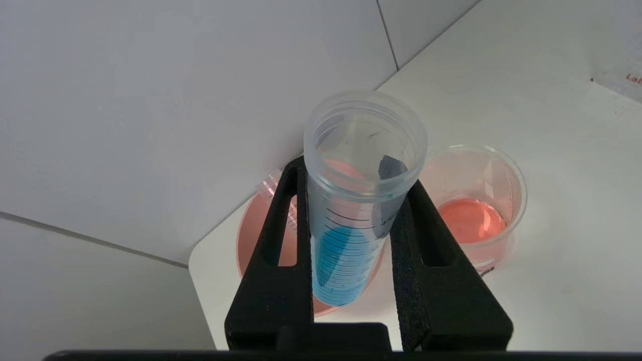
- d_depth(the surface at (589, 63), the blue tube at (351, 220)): 9.1in
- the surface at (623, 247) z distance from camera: 10.3in
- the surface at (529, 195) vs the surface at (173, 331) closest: the surface at (529, 195)
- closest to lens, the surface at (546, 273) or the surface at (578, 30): the surface at (546, 273)
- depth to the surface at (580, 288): 10.3in
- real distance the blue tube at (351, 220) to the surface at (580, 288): 10.7in
